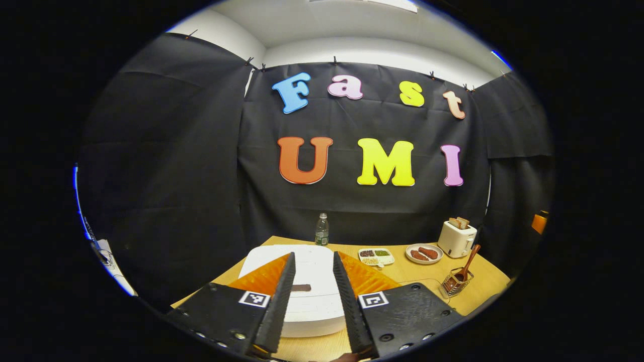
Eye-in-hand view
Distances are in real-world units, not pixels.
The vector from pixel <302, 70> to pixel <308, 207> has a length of 102.1 cm.
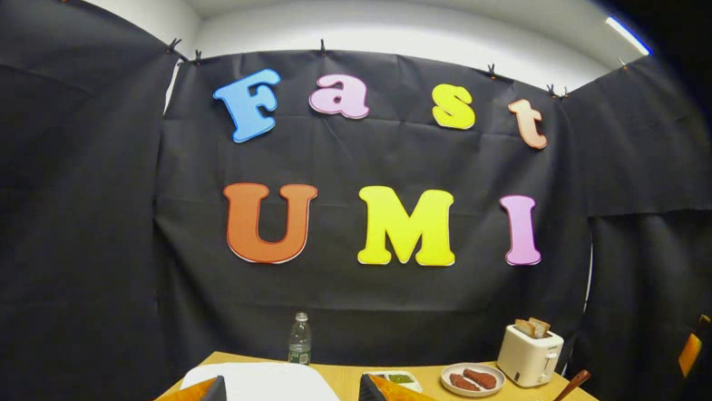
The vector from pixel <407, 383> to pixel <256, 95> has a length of 115.9 cm.
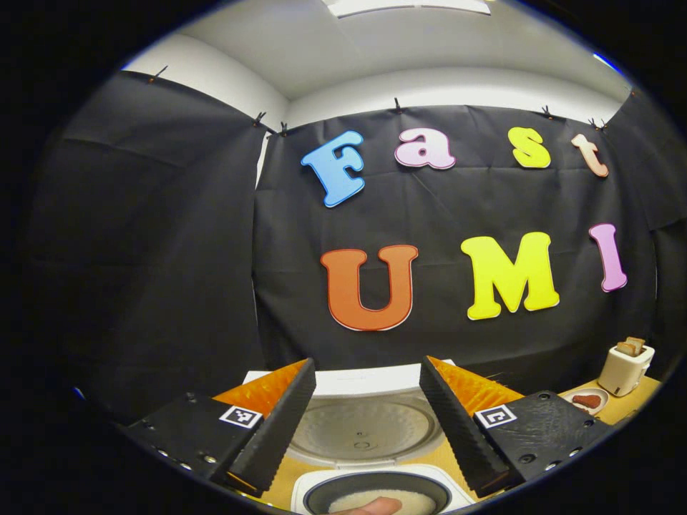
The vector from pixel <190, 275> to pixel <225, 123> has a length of 67.0 cm.
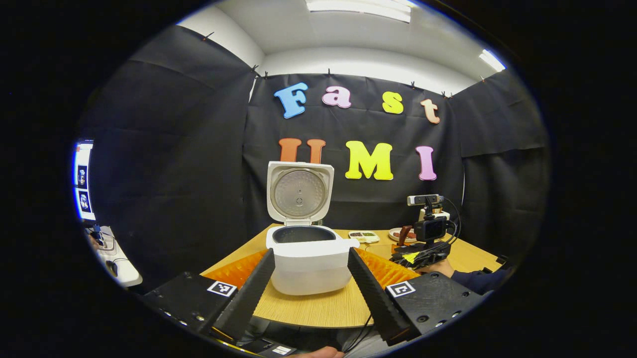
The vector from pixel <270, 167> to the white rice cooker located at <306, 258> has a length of 32.3 cm.
